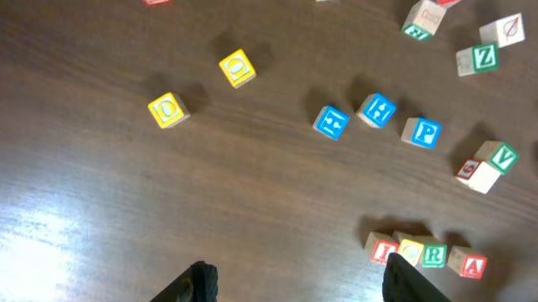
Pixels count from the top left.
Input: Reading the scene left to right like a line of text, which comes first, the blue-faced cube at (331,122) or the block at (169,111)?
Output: the block
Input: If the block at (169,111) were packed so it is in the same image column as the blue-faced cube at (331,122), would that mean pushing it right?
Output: yes
